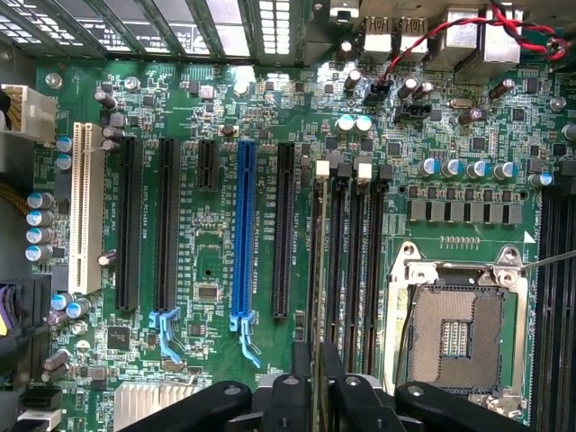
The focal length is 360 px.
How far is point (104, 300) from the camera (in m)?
0.191
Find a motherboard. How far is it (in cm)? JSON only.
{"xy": [230, 213], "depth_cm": 19.2}
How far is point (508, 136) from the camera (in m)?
0.191
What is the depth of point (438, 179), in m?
0.192
